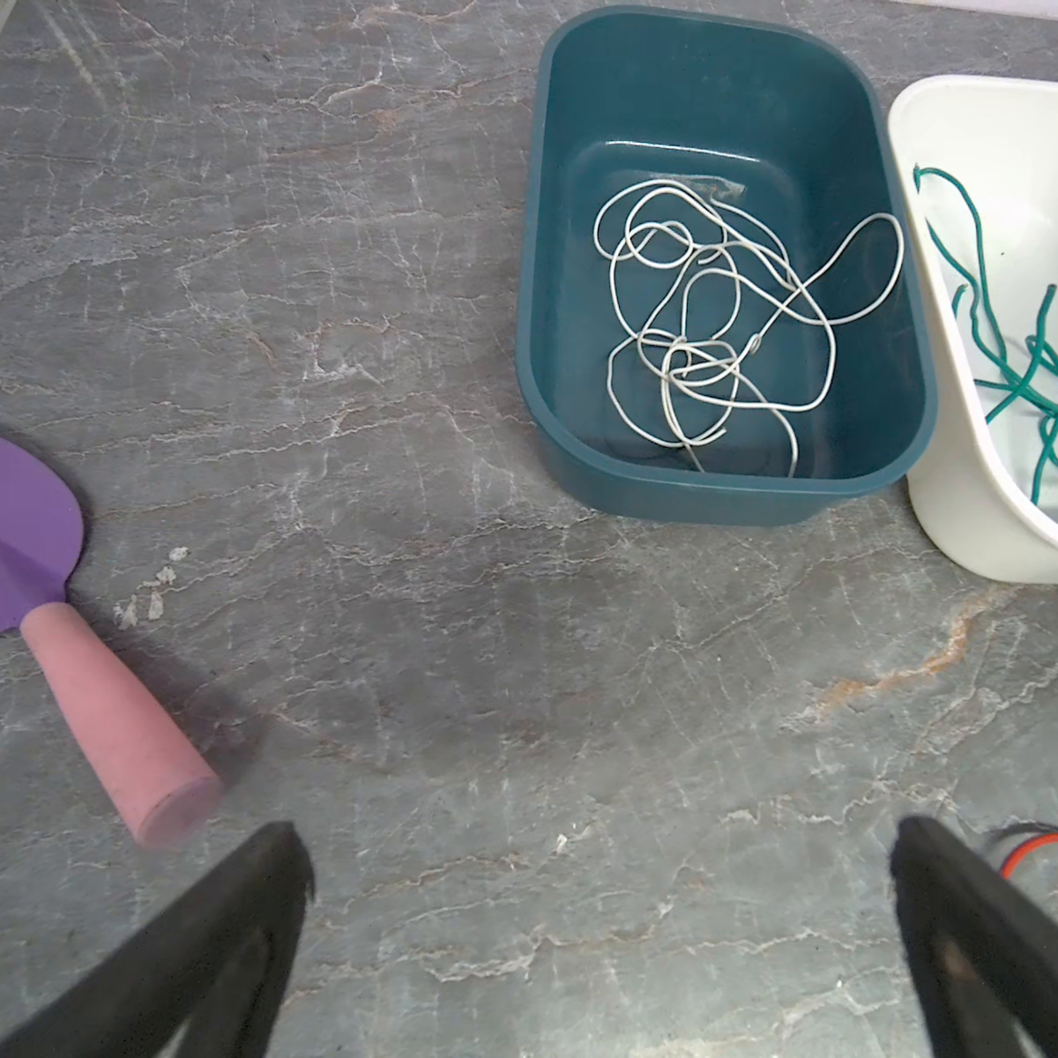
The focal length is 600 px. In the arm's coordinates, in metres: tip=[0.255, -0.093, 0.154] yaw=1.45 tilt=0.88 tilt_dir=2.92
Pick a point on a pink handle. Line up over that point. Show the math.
Pink handle: pixel (117, 720)
Spot straight below the gripper: (538, 825)
Error right in the image ≈ -0.142 m
Error up in the image ≈ 0.033 m
Image right, in the arm's axes = (cos(yaw), sin(yaw)) = (cos(1.45), sin(1.45)) = (0.121, 0.993)
Image up, in the arm's axes = (-sin(yaw), cos(yaw)) = (-0.993, 0.121)
Move = error right × image right + error up × image up = -0.142 × (0.121, 0.993) + 0.033 × (-0.993, 0.121) = (-0.050, -0.137) m
New position = tip + move = (0.255, -0.093) + (-0.050, -0.137) = (0.205, -0.230) m
Length of the move = √((-0.050)² + (-0.137)²) = 0.146 m
Lined up before the move (within 0.02 m)? 0.146 ≥ 0.02, so no
